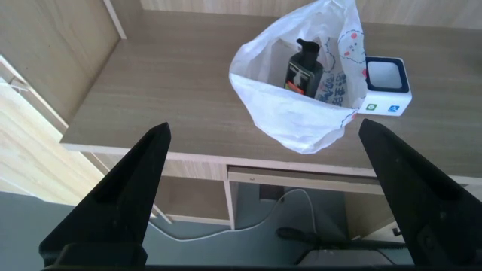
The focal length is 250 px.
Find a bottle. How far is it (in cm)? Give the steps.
Position in the image: (305, 68)
Edge pixels: (289, 62), (321, 72)
Size in pixels = √((321 - 289)² + (72 - 62)²) = 34 px
Physical size ≈ 6.3 cm
Depth = focal length × physical size / size in pixels = 250 × 6.3 / 34 = 46.3 cm
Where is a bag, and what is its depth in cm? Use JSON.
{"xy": [303, 120], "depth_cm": 42.4}
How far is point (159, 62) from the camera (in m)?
0.606
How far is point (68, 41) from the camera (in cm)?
50.2
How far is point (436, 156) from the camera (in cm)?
48.0
